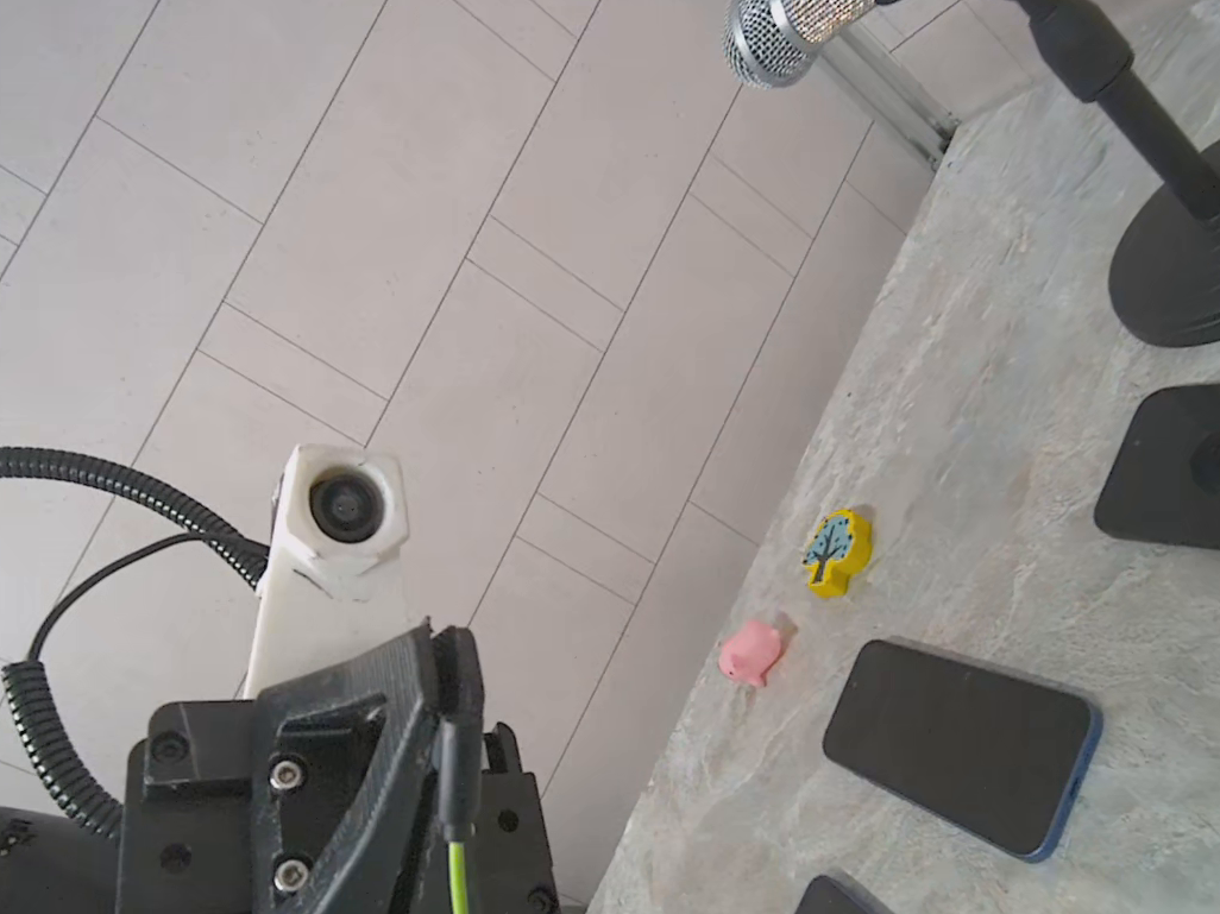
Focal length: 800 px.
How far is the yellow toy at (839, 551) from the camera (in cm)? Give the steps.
Real size ~ 5.7 cm
Endpoints: (819, 595), (857, 512)
Apparent size = sqrt((857 - 819)**2 + (595 - 512)**2) = 91 px
Depth = focal length * real size / apparent size = 800 * 5.7 / 91 = 50.1 cm
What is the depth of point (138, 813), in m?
0.19
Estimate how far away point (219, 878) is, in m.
0.19
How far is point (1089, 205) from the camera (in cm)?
49.0
